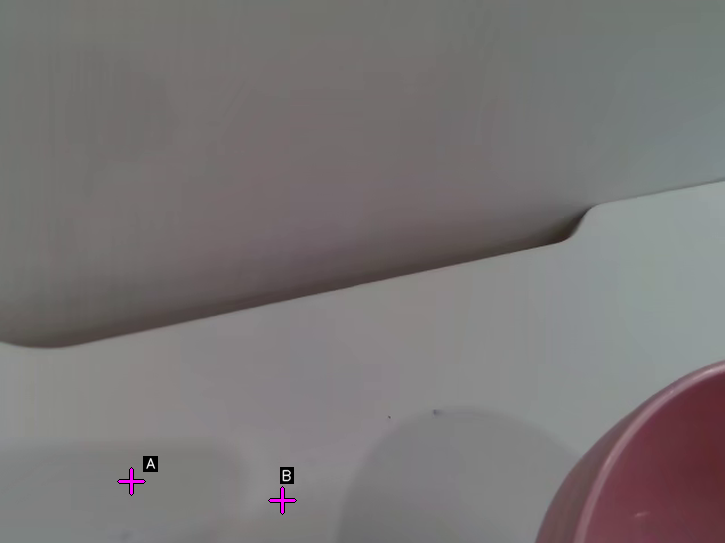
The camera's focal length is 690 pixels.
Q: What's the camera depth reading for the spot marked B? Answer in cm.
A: Approx. 27.7 cm.
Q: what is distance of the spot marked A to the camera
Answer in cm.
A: Approx. 26.7 cm.
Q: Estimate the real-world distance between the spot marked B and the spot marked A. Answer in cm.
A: Approx. 5.8 cm.
